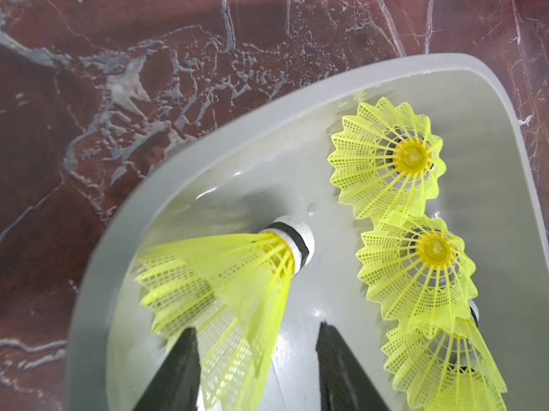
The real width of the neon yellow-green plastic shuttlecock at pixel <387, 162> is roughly 6 centimetres.
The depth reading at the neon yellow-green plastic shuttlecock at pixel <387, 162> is 19 centimetres.
